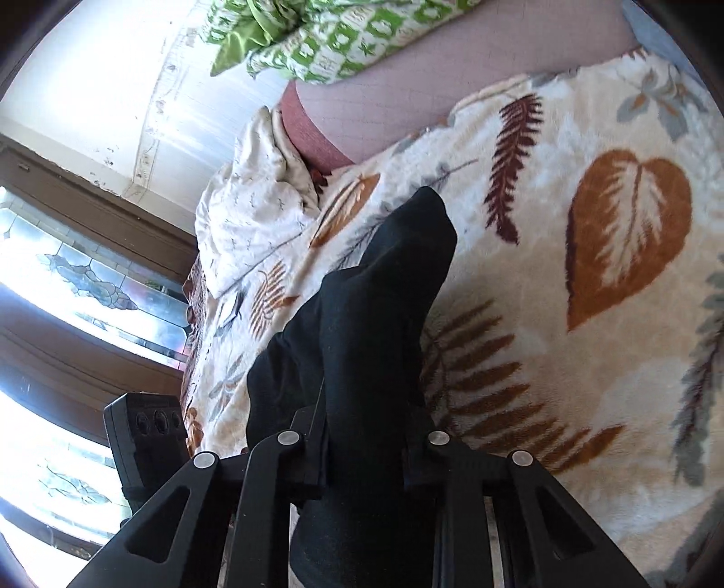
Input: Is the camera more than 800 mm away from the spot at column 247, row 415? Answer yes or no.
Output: no
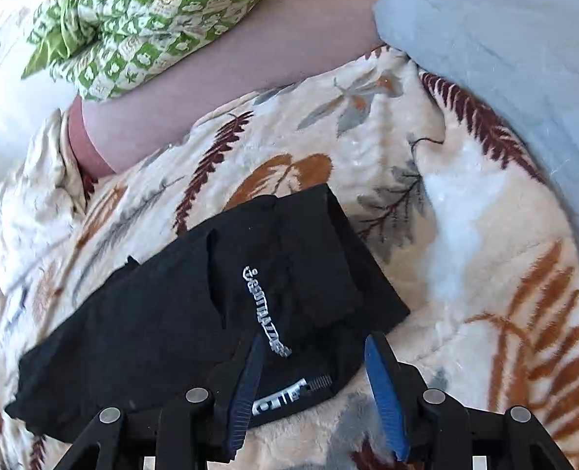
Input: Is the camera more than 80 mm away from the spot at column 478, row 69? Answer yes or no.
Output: yes
